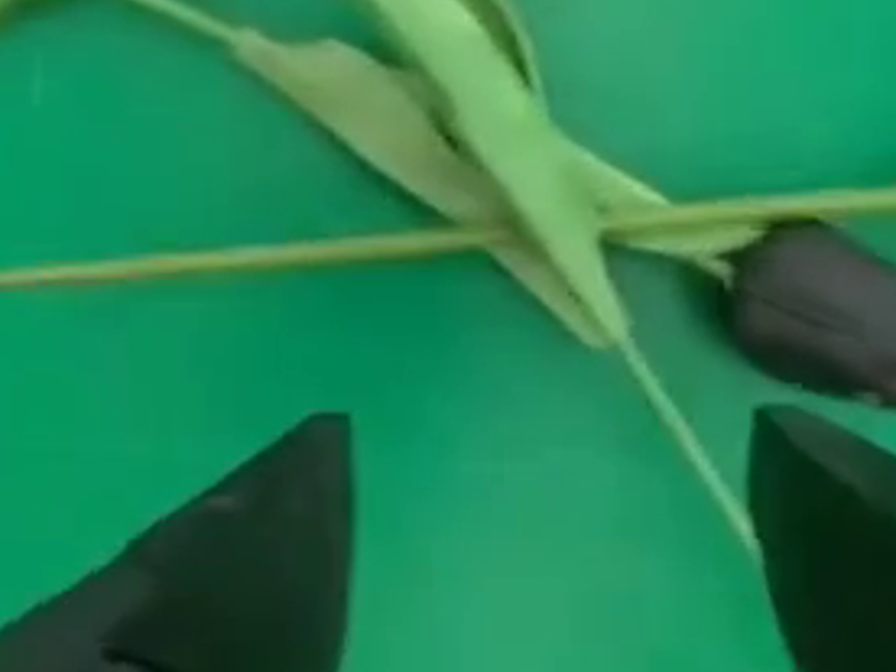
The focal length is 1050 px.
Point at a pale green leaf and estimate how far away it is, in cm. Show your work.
Pixel: (498, 118)
Edge pixels: (445, 104), (509, 59)
Size in the image = √((509 - 445)² + (104 - 59)²) = 78 px
Actual size ≈ 1.6 cm
Distance = focal length · actual size / size in the image = 1050 · 1.6 / 78 = 21.5 cm
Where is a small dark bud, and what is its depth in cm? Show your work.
Pixel: (839, 326)
Edge pixels: (799, 385), (865, 251)
Size in the image = √((865 - 799)² + (385 - 251)²) = 149 px
Actual size ≈ 3.1 cm
Distance = focal length · actual size / size in the image = 1050 · 3.1 / 149 = 21.8 cm
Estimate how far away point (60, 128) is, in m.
0.23
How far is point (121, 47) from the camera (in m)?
0.23
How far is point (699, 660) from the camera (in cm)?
24.3
